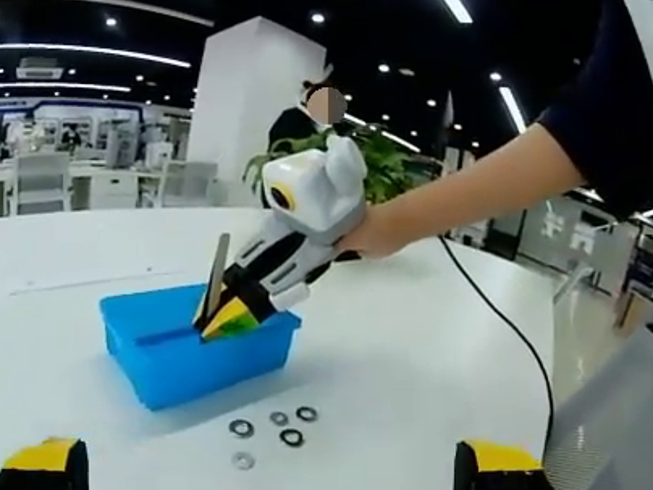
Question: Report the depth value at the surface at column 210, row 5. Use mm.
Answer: The camera is 2984 millimeters from the surface at column 210, row 5.

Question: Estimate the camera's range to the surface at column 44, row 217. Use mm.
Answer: Its depth is about 712 millimeters.

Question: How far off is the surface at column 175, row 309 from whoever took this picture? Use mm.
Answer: I'd say 332 millimeters.

